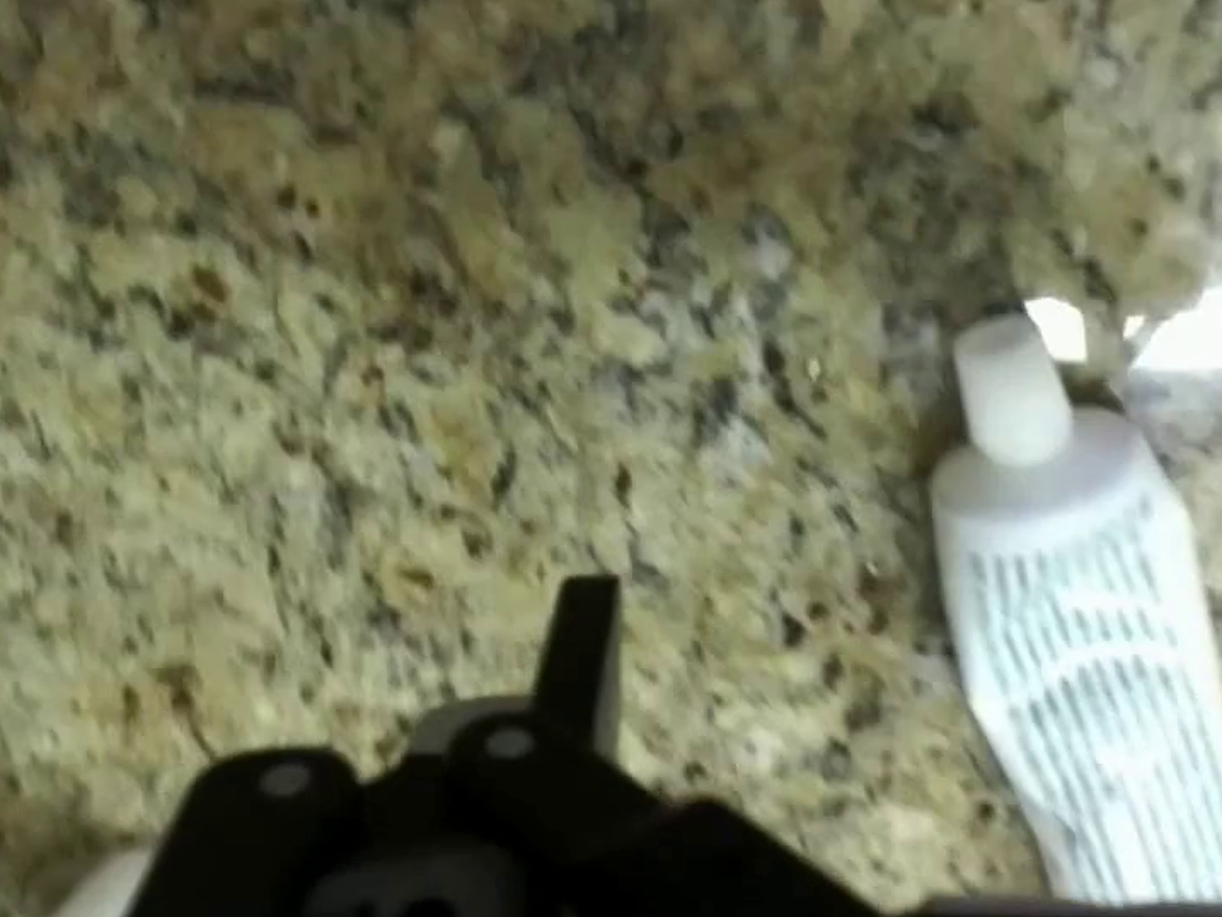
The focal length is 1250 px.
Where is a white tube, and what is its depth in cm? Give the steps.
Position in the image: (1100, 665)
Edges: (954, 650), (1205, 593)
Size in the image = √((1205 - 954)² + (650 - 593)²) = 257 px
Physical size ≈ 4.7 cm
Distance = focal length · physical size / size in the image = 1250 · 4.7 / 257 = 22.9 cm
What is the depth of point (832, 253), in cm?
22.0
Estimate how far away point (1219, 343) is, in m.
0.22
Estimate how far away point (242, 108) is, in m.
0.22
